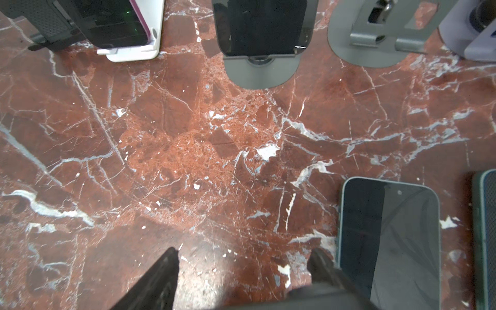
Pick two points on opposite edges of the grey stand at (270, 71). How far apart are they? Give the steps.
Physical size ≈ 7.4 cm
Opposite edges: (227, 73), (295, 71)
Size in the image = √((295 - 227)² + (73 - 71)²) = 68 px
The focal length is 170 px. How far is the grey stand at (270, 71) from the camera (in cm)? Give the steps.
Distance from the camera = focal length × physical size / size in the image = 170 × 7.4 / 68 = 18.5 cm
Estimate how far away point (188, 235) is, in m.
0.17
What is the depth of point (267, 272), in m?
0.15
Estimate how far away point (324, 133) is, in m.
0.17
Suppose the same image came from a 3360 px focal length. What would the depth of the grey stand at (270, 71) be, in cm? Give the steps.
Distance from the camera = focal length × physical size / size in the image = 3360 × 7.4 / 68 = 365.6 cm
